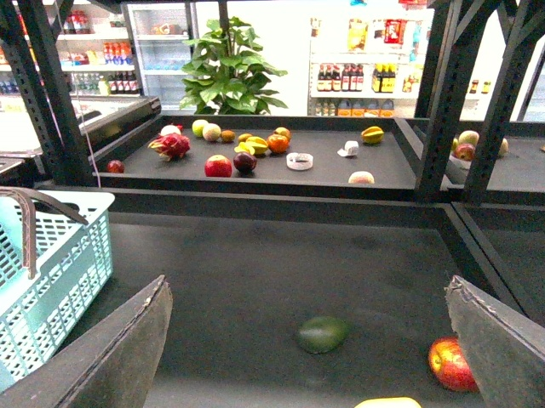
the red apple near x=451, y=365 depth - 20.0 inches
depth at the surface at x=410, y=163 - 49.8 inches
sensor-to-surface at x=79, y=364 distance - 2.5 inches
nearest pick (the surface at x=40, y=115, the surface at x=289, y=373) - the surface at x=289, y=373
